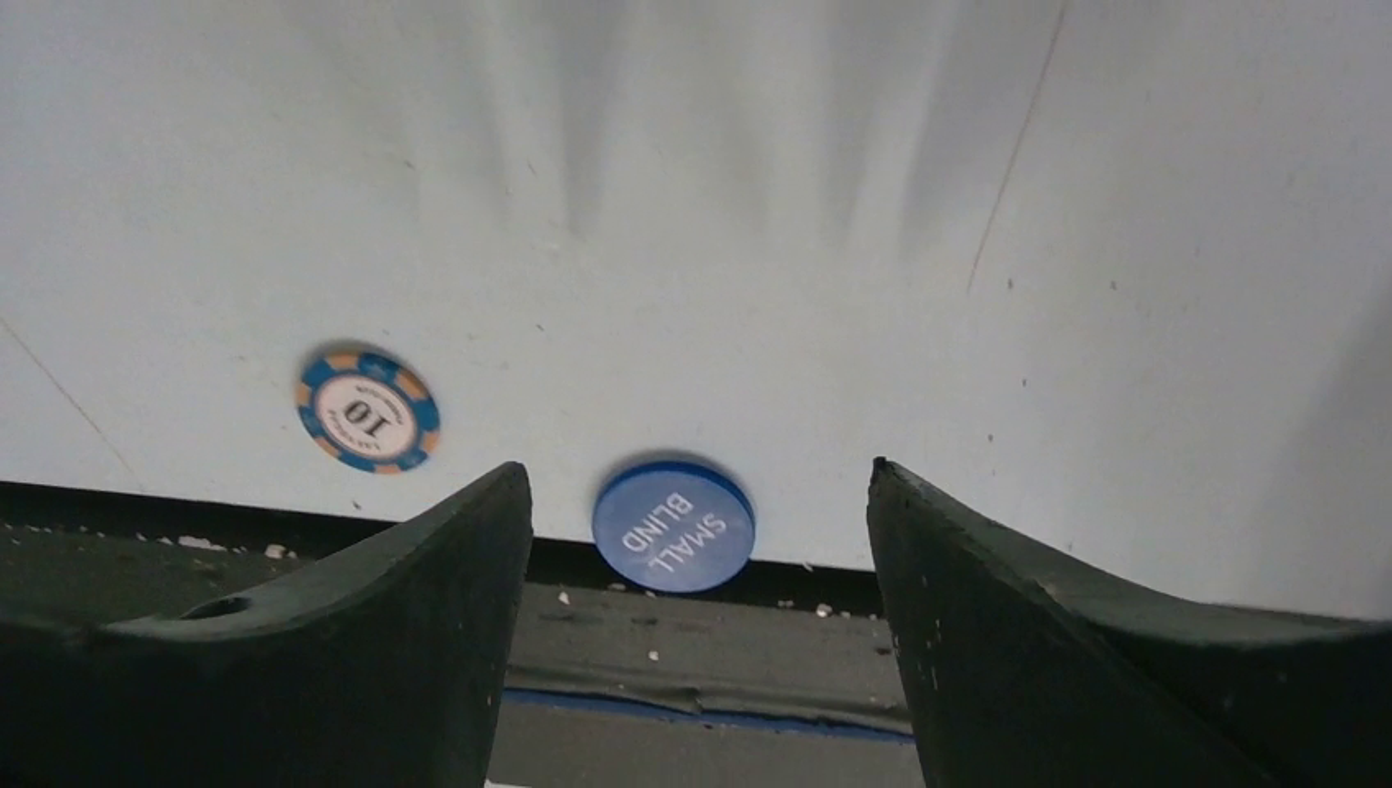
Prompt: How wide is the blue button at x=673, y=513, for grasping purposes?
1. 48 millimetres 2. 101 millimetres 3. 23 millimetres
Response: 1

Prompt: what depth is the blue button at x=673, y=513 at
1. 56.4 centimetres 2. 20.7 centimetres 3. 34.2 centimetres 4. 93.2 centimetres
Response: 2

